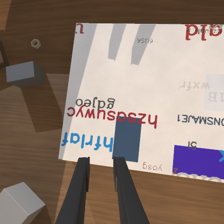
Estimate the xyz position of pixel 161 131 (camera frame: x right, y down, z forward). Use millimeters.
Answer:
(43, 18, 196)

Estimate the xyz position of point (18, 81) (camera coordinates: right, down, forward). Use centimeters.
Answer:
(-10.2, -3.3, 23.6)

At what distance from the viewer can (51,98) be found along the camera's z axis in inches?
9.90

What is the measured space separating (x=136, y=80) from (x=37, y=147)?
0.135 meters

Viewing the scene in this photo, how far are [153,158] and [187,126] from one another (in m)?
0.041

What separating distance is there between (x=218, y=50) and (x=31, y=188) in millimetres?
234

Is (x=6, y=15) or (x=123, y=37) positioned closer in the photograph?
(x=123, y=37)

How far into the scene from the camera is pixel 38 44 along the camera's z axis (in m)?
0.257

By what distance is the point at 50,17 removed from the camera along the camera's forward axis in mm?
265

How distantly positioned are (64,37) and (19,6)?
0.077 meters

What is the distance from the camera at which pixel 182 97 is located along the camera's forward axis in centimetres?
19.7

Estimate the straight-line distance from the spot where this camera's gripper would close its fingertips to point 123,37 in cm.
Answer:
12.9

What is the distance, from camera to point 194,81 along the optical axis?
0.198 m

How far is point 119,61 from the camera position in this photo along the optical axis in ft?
0.690

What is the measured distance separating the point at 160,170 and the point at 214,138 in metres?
0.053

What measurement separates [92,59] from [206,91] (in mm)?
108

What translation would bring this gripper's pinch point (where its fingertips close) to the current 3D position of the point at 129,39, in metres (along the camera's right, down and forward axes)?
(0.023, -0.102, 0.073)

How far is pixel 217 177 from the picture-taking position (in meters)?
0.185

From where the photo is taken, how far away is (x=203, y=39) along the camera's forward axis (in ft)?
0.660

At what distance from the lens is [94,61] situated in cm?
21.4

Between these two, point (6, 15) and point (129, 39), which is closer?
point (129, 39)

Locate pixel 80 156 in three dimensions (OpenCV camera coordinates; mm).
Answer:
(-30, 42, 204)

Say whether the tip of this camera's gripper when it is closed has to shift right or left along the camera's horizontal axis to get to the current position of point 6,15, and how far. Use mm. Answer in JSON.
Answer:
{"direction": "left", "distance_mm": 128}
